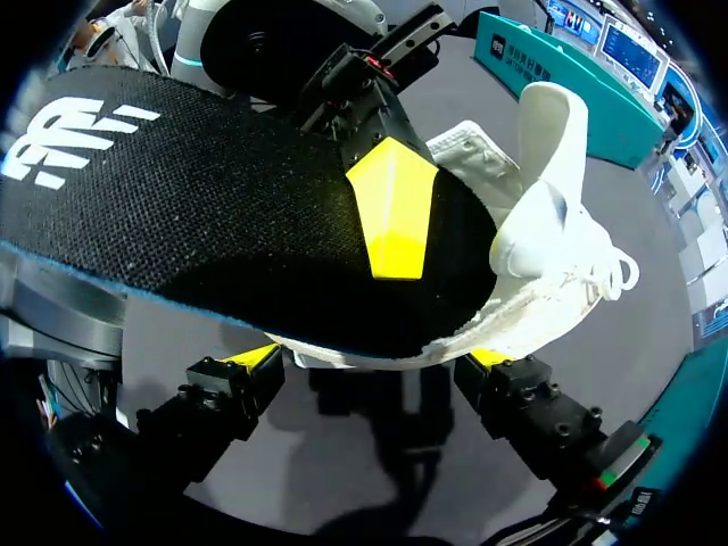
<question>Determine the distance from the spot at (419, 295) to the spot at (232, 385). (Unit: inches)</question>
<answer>2.7 inches</answer>
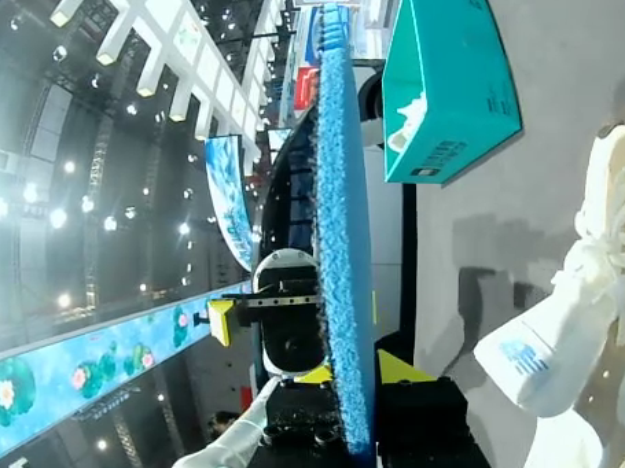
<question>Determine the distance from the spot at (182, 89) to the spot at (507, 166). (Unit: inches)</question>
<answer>297.8 inches</answer>
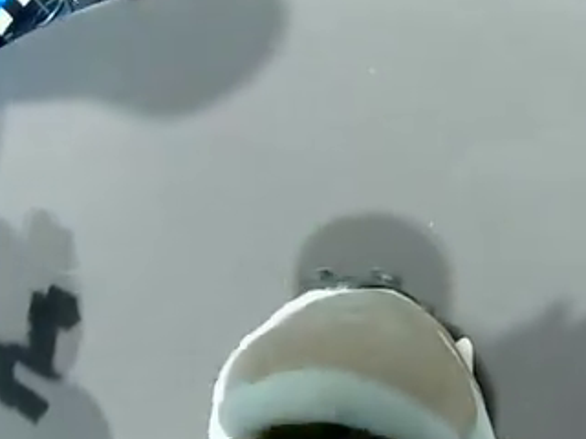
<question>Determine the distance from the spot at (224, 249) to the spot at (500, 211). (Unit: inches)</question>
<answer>5.4 inches</answer>
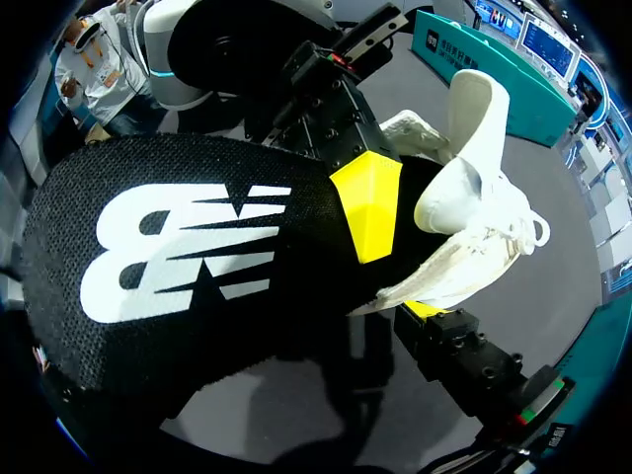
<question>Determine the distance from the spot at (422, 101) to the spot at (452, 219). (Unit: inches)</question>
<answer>12.7 inches</answer>
